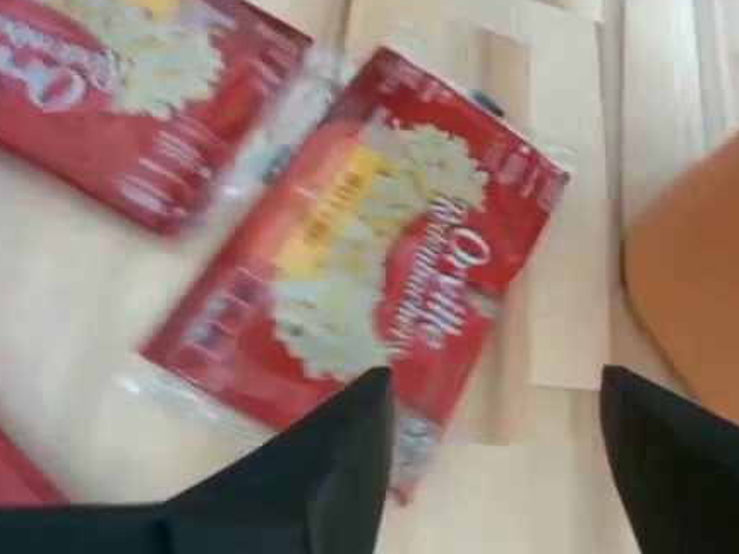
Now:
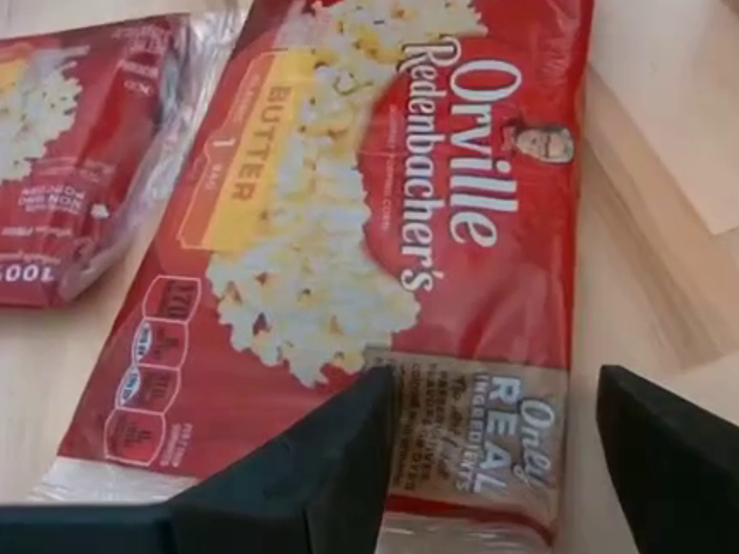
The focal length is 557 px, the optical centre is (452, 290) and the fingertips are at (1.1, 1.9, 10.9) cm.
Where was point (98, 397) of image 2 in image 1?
[175, 326]
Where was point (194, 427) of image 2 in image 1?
[234, 374]
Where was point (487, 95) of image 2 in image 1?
[468, 258]
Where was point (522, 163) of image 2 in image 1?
[469, 311]
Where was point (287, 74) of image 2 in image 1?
[360, 167]
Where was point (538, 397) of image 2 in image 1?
[429, 436]
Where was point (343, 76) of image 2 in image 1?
[394, 192]
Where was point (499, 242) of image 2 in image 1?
[441, 349]
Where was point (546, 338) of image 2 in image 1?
[439, 408]
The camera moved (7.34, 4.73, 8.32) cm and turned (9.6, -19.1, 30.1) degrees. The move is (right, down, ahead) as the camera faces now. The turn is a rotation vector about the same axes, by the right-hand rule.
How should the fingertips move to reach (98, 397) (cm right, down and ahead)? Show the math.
Match in image 1: (175, 326)
Lens distortion: small
Corrected for the turn = (175, 326) rotated by (-9.6, 19.1, -30.1) degrees = (441, 493)
Parallax in x = 441 - 98 = 343 px
Pixels from centre = 441 - 452 = -11 px
Depth = (focal length * move right - pixels from centre * move ahead) / parallax = (557 * 7.34 - (-11) * 8.32) / 343 = (4088.38 - (-91.52)) / 343 = 4179.9 / 343 = 12.2 cm
Right of the camera = (x - centre x) * depth / focal length = (98 - 452) * 12.2 / 557 = -7.8 cm
Down from the camera = (y - centre y) * depth / focal length = (397 - 290) * 12.2 / 557 = 2.3 cm
Offset = (right, down, depth) - fingertips = (-7.8, 2.3, 12.2) - (1.1, 1.9, 10.9) = (-8.9, 0.4, 1.3) cm
Between the fingers? no
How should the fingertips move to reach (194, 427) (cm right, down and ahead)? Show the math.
Match in image 1: (234, 374)
Lens distortion: small
Corrected for the turn = (234, 374) rotated by (-9.6, 19.1, -30.1) degrees = (510, 514)
Parallax in x = 510 - 194 = 316 px
Pixels from centre = 510 - 452 = 58 px
Depth = (focal length * move right - pixels from centre * move ahead) / parallax = (557 * 7.34 - 58 * 8.32) / 316 = (4088.38 - 482.56) / 316 = 3605.82 / 316 = 11.4 cm
Right of the camera = (x - centre x) * depth / focal length = (194 - 452) * 11.4 / 557 = -5.3 cm
Down from the camera = (y - centre y) * depth / focal length = (427 - 290) * 11.4 / 557 = 2.8 cm
Offset = (right, down, depth) - fingertips = (-5.3, 2.8, 11.4) - (1.1, 1.9, 10.9) = (-6.4, 0.9, 0.5) cm
Between the fingers? no
